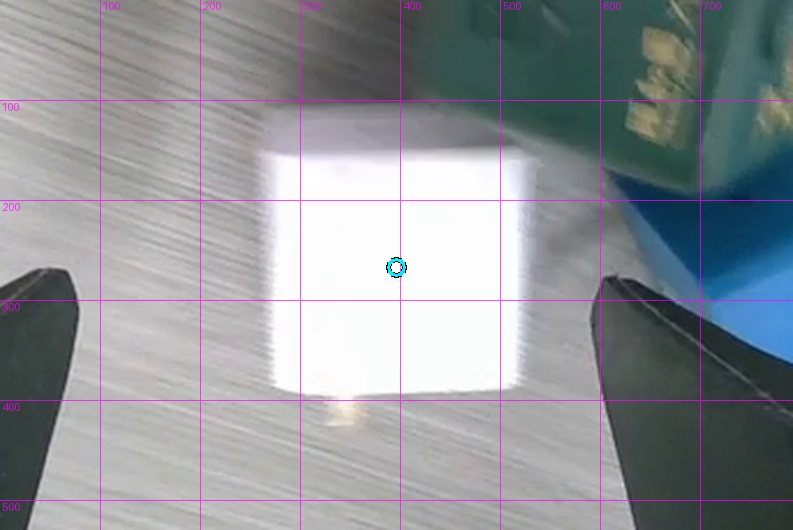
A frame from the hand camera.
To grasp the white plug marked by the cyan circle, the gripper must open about 5.6 cm.
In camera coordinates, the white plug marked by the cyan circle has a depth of 19.3 cm.
